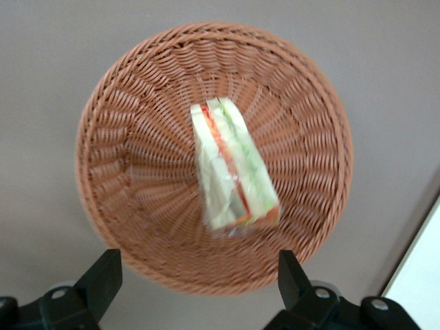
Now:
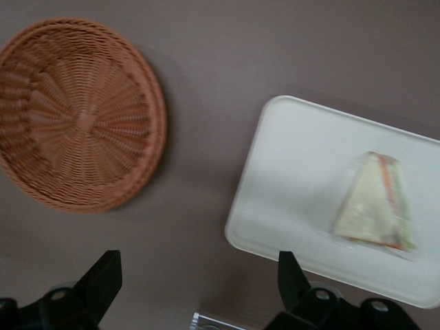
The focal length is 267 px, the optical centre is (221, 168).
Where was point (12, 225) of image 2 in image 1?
hidden
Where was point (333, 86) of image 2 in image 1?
out of view
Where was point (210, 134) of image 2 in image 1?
[375, 194]
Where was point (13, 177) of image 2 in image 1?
[111, 242]
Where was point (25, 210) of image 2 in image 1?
hidden
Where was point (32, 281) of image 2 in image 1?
out of view
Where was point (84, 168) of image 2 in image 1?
[201, 227]
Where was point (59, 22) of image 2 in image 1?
[222, 29]
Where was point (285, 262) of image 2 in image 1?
on the gripper
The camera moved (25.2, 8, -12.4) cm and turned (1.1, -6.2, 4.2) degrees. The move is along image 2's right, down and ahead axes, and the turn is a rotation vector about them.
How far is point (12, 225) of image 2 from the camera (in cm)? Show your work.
Same point in image 1: hidden, so can't triangulate
Depth by eye ≈ 50.3 cm
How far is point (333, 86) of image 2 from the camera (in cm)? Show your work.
Same point in image 1: out of view, so can't triangulate
Depth by eye ≈ 40.7 cm
